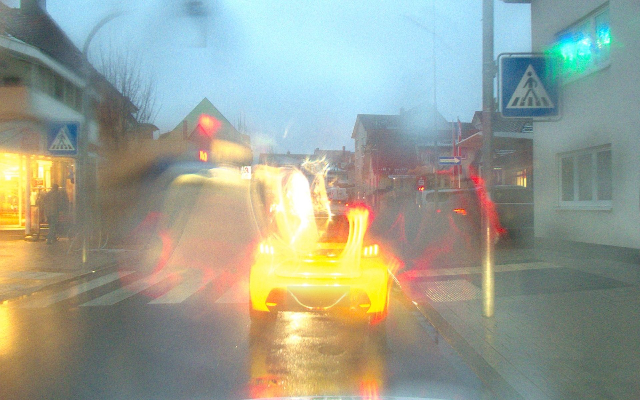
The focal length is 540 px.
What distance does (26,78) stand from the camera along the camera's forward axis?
73.5 feet

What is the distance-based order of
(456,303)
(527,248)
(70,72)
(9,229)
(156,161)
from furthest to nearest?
(156,161) > (70,72) > (9,229) > (527,248) > (456,303)

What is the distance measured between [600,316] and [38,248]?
1542 centimetres

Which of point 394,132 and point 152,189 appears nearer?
point 152,189

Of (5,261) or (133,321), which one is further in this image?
(5,261)

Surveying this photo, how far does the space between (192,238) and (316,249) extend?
728 inches

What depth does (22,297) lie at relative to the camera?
906cm

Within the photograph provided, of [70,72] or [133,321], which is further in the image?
[70,72]

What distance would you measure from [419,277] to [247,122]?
2828cm

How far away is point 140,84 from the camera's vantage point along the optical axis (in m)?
17.4

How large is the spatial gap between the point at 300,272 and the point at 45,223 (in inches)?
699

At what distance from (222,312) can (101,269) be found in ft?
20.6

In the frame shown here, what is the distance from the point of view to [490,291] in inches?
332

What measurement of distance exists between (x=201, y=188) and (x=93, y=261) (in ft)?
86.2

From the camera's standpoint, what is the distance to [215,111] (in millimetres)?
69663

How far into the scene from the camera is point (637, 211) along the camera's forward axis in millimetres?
10126

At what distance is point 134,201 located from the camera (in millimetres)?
34772

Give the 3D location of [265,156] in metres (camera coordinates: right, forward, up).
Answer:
(-6.28, 56.39, 4.03)

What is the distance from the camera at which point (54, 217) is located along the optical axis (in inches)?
679

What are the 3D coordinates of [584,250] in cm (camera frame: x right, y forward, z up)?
(572, 1186, -113)

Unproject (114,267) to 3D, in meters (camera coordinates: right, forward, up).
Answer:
(-4.95, 12.65, -1.57)

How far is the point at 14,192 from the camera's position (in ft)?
69.1

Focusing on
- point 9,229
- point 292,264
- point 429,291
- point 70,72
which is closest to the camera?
point 292,264
